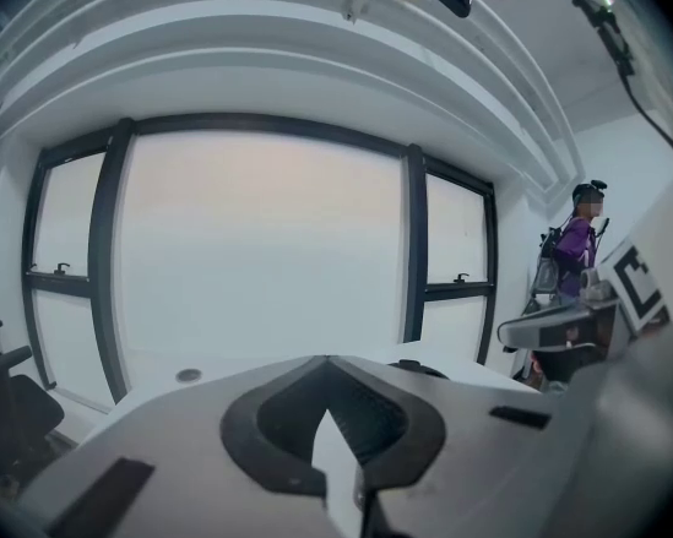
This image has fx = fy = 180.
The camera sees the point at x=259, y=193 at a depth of 79.4 cm.
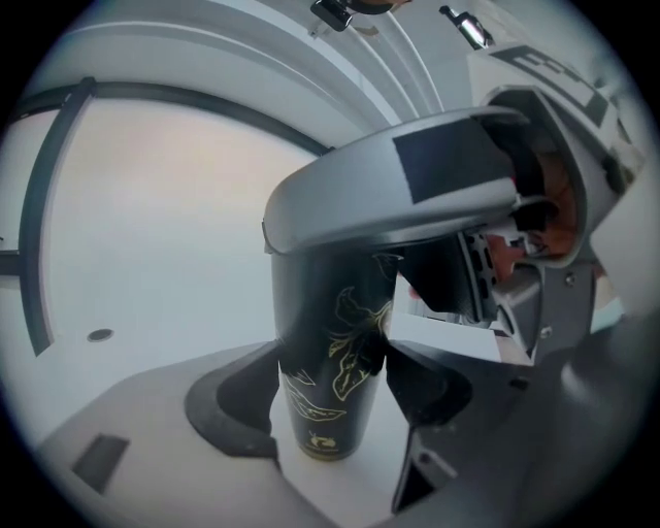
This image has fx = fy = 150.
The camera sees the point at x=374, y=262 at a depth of 7.6 cm.
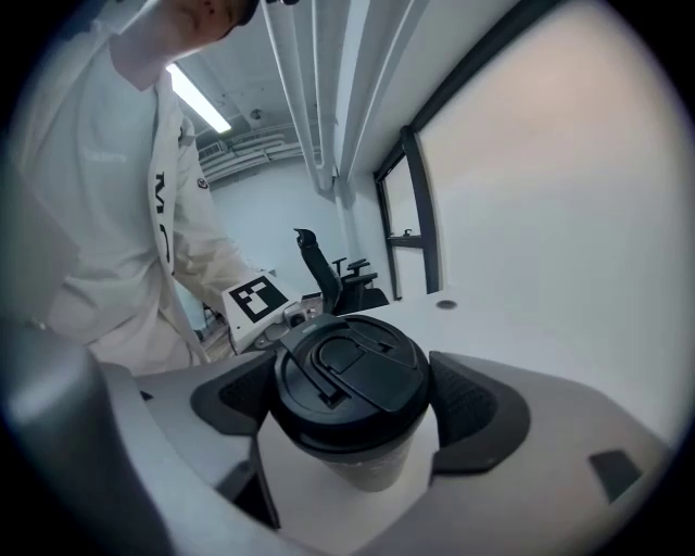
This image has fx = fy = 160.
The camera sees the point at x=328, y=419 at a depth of 6.1 cm.
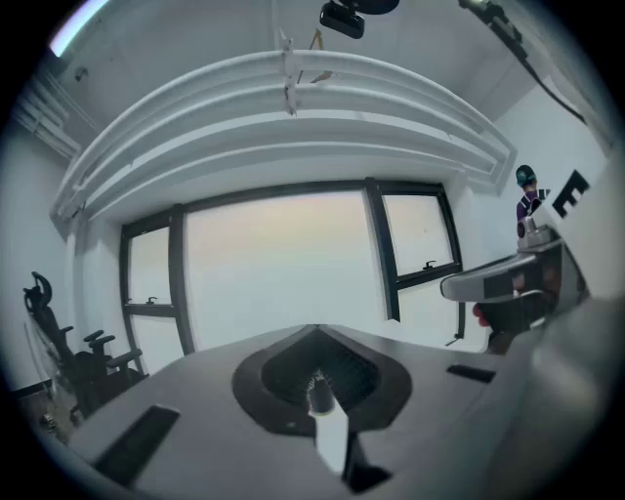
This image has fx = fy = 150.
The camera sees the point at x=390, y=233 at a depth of 110.9 cm.
